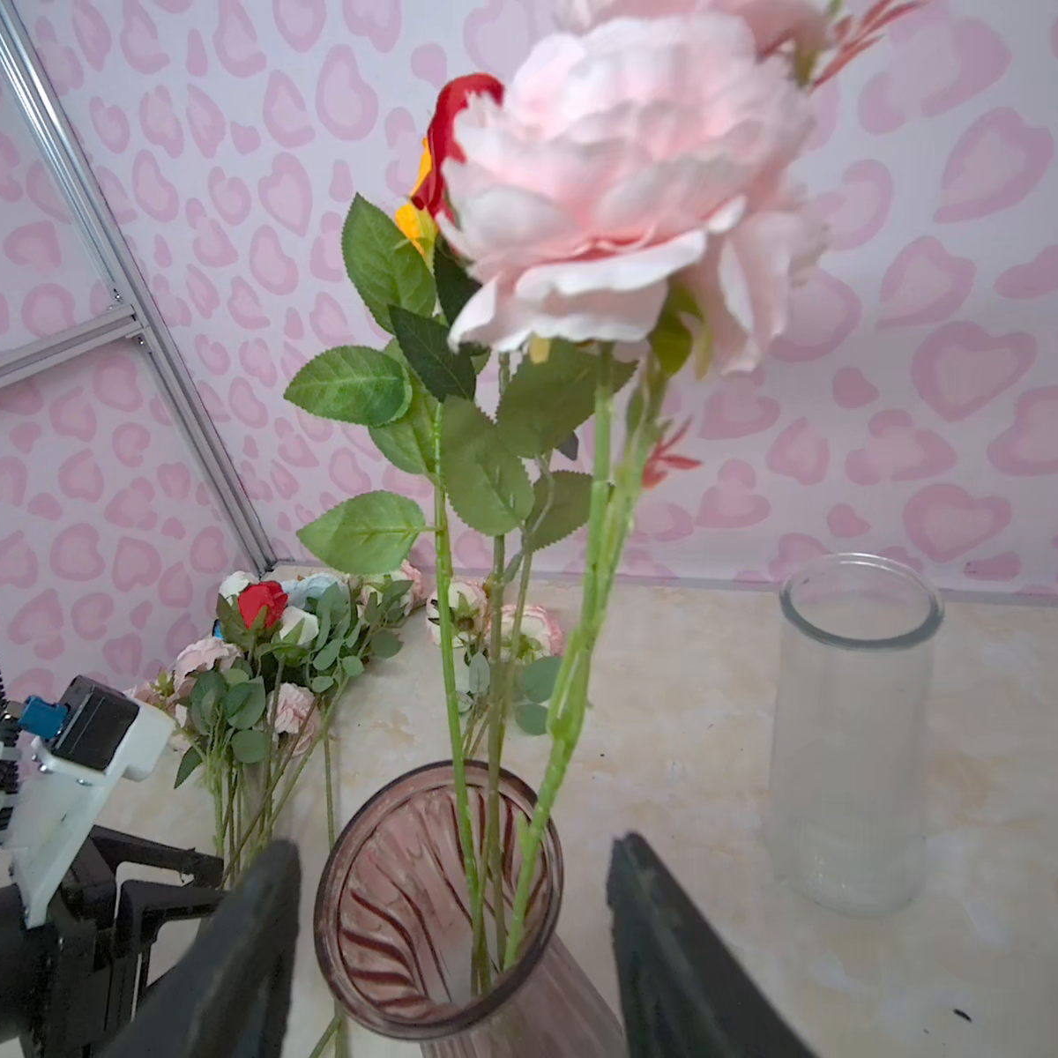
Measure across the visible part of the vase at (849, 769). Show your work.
True size ≈ 20.6 cm
Edges: (839, 910), (865, 555)
Size in pixels = sqrt((865 - 839)^2 + (910 - 555)^2) = 356 px
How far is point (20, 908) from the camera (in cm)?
25.6
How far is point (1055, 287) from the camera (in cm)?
41.6
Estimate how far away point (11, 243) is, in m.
0.703
